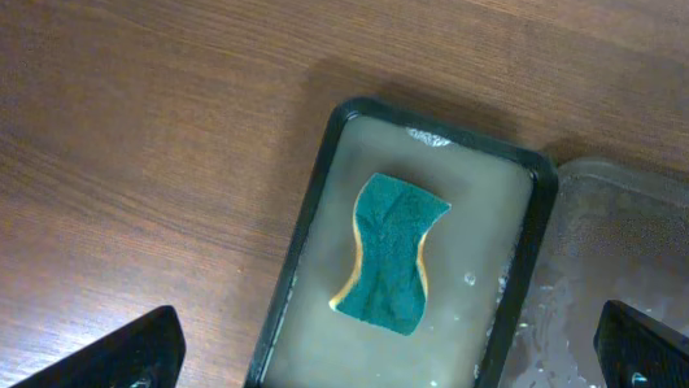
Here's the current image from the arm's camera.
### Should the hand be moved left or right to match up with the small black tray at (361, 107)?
left

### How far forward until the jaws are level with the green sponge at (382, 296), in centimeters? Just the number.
18.2

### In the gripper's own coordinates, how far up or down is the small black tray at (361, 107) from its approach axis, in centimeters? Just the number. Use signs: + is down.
3.2

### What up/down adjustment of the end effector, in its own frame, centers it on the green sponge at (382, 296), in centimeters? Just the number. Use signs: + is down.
15.4

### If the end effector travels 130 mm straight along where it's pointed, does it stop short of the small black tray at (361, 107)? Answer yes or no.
Yes

